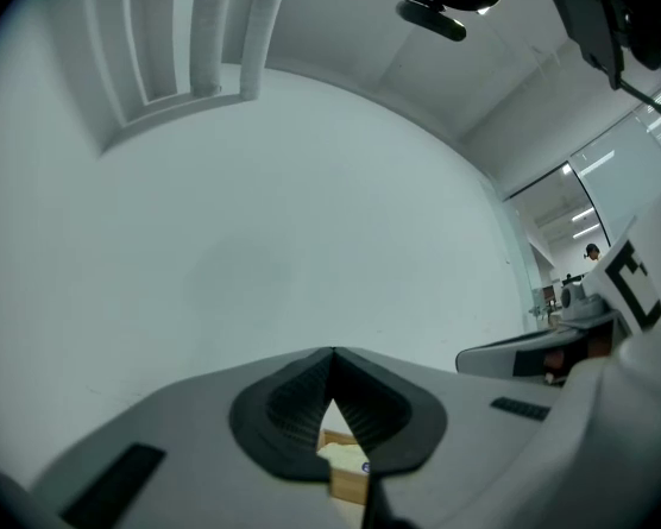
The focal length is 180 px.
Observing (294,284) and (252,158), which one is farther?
(252,158)

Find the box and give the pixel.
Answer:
(348, 485)

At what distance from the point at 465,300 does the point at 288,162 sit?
866mm

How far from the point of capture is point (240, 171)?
18.26 inches

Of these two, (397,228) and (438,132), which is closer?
(397,228)

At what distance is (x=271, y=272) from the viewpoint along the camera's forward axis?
409mm

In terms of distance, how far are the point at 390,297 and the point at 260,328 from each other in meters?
0.359

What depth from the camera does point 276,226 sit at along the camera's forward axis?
0.451 meters

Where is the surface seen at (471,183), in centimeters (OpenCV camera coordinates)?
(114.7, -65.7, 116.2)

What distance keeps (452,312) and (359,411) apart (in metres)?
0.685

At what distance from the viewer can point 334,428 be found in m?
0.333

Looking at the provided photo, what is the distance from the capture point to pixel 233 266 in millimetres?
381

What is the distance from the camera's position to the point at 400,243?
595mm

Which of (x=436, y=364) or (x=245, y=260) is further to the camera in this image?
(x=436, y=364)

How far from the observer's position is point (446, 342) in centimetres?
53.1

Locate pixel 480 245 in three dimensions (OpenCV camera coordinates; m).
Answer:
(0.870, -0.108, 0.857)

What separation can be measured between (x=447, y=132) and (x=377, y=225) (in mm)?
2658

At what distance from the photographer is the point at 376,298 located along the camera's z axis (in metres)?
0.488
